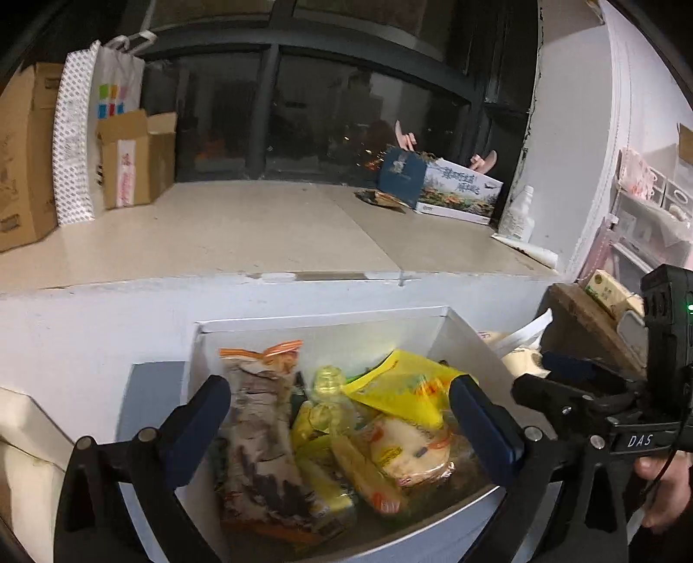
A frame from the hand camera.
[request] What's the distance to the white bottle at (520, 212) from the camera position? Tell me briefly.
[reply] The white bottle at (520, 212) lies at roughly 60.6cm from the camera.
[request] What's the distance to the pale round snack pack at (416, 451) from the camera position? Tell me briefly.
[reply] The pale round snack pack at (416, 451) lies at roughly 19.6cm from the camera.
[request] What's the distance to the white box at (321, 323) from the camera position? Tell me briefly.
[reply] The white box at (321, 323) lies at roughly 25.8cm from the camera.
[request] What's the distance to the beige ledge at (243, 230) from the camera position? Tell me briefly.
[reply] The beige ledge at (243, 230) lies at roughly 37.5cm from the camera.
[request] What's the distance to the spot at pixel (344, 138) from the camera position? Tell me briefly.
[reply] The spot at pixel (344, 138) lies at roughly 71.1cm from the camera.
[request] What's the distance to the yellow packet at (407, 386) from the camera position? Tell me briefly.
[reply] The yellow packet at (407, 386) lies at roughly 24.3cm from the camera.
